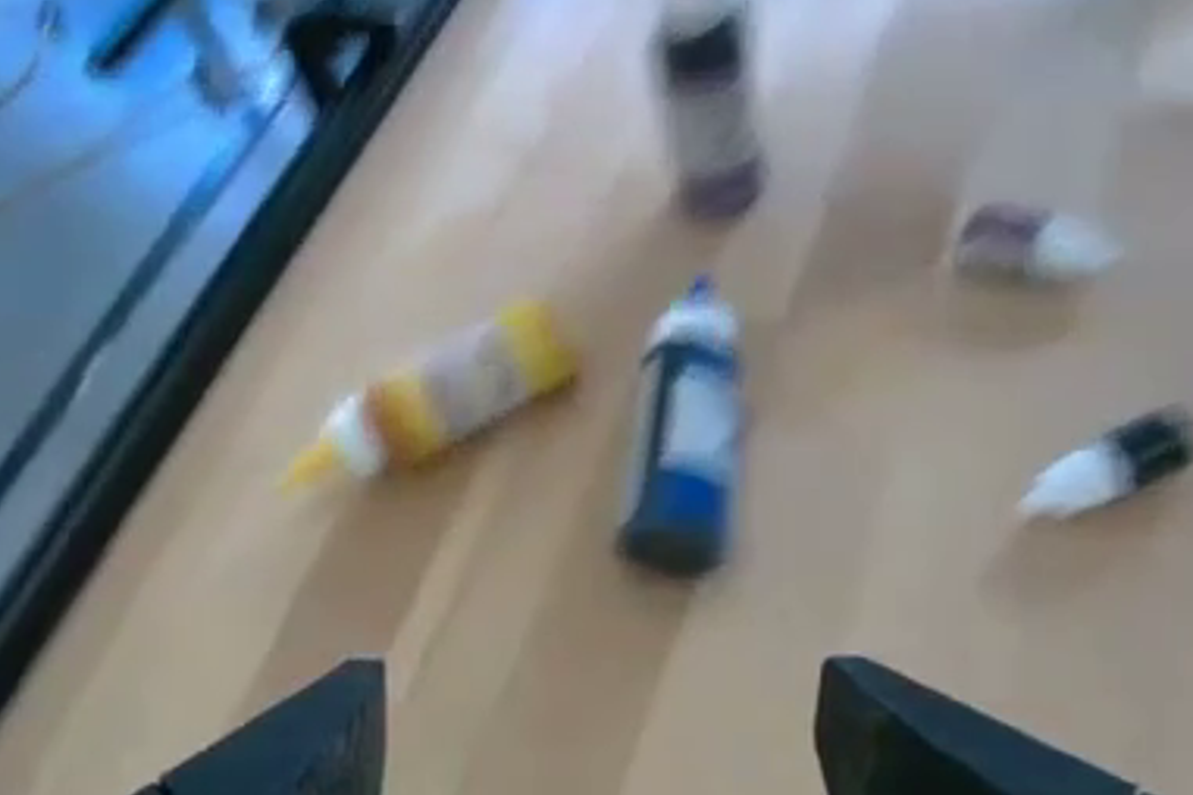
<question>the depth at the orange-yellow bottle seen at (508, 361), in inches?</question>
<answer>Roughly 14.8 inches</answer>
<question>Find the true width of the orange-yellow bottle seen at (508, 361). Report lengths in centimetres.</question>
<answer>Roughly 3.4 centimetres</answer>
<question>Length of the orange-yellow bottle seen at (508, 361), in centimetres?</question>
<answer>Roughly 11.8 centimetres</answer>
